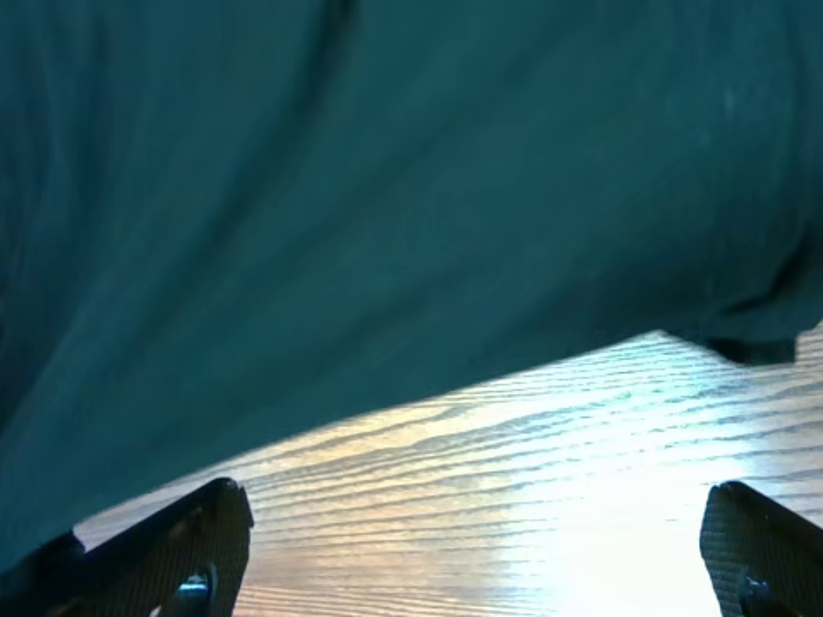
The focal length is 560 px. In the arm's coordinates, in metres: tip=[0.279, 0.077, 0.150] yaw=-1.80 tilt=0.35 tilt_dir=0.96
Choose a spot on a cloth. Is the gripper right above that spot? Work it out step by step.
Cloth: at (314, 211)
Going straight down, the gripper lands at: (596, 286)
Gap right in the image ~ -0.135 m
Gap up in the image ~ 0.026 m
Image right, in the arm's axes = (cos(yaw), sin(yaw)) = (cos(-1.80), sin(-1.80)) = (-0.227, -0.974)
Image up, in the arm's axes = (-sin(yaw), cos(yaw)) = (0.974, -0.227)
Move = gap right * image right + gap up * image up = -0.135 * (-0.227, -0.974) + 0.026 * (0.974, -0.227) = (0.056, 0.126) m
Target = tip + move = (0.279, 0.077) + (0.056, 0.126) = (0.335, 0.203) m
Distance to move = sqrt(0.056**2 + 0.126**2) = 0.138 m
Lined up (within 0.02 m)? 0.138 >= 0.02, so no
